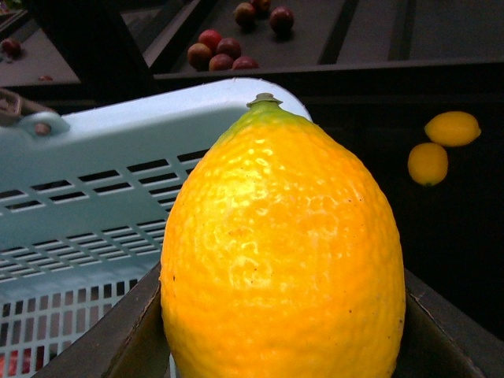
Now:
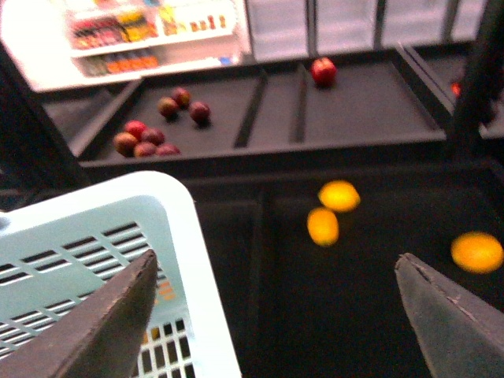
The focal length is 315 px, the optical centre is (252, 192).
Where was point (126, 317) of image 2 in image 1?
on the gripper
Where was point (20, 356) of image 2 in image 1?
on the gripper
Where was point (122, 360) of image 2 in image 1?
on the gripper
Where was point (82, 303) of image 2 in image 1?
on the gripper
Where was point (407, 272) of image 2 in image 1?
on the gripper
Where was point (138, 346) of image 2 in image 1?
on the gripper
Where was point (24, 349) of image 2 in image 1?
on the gripper
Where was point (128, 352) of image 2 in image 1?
on the gripper
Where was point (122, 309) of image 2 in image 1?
on the gripper
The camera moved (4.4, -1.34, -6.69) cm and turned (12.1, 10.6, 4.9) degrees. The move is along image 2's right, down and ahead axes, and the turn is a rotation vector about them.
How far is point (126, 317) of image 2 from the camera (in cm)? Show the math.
In image 1: it moves with the camera, so can't triangulate
Depth by eye ≈ 7.8 cm
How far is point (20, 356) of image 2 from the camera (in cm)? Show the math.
In image 1: it moves with the camera, so can't triangulate
Depth by eye ≈ 5.9 cm
